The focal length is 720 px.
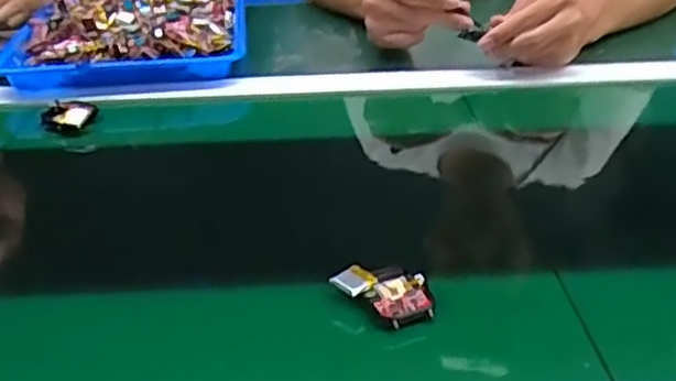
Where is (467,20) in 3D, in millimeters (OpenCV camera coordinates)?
(127, -167, 704)

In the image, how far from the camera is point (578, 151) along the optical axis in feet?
3.507

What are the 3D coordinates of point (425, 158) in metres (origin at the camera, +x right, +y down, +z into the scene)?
(0.134, -0.050, 1.098)

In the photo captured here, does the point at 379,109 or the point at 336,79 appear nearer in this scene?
the point at 336,79

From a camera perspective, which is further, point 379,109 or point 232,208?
point 232,208

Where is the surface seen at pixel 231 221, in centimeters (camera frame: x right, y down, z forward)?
(-20.0, 5.9, 135.0)

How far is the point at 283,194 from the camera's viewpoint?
126.4cm

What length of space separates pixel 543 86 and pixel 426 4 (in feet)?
0.461

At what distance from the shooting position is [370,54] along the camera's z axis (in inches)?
30.77

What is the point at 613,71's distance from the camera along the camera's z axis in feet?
2.409

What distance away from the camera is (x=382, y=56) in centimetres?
78.6

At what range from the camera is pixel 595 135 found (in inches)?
41.08

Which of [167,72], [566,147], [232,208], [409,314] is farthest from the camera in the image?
[232,208]

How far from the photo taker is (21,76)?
68.6cm

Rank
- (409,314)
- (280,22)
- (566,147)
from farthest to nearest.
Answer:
(566,147) > (280,22) > (409,314)

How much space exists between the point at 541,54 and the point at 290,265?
0.724 metres

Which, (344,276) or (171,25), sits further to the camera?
(171,25)

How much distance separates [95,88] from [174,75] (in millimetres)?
75

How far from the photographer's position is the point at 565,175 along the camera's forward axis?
43.78 inches

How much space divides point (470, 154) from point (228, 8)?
1.393ft

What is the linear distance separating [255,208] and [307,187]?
0.441 ft

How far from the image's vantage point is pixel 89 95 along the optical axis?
2.234 feet

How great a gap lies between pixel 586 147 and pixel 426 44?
31.3 centimetres
